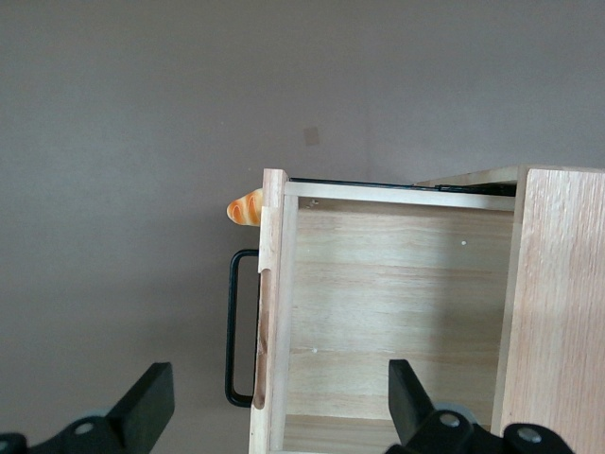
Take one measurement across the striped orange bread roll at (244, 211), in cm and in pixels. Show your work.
Physical size ≈ 4.6 cm
Edges: (244, 196), (244, 224)
Apparent size = 224 − 196 = 28 px
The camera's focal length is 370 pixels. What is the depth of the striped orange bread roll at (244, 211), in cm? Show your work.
Distance from the camera = focal length × physical size ÷ apparent size = 370 × 4.6 ÷ 28 = 60.8 cm
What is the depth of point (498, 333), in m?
0.43
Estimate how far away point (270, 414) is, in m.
0.35
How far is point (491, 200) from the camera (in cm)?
35.7
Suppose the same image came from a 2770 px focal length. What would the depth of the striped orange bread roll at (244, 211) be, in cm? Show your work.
Distance from the camera = focal length × physical size ÷ apparent size = 2770 × 4.6 ÷ 28 = 455.1 cm
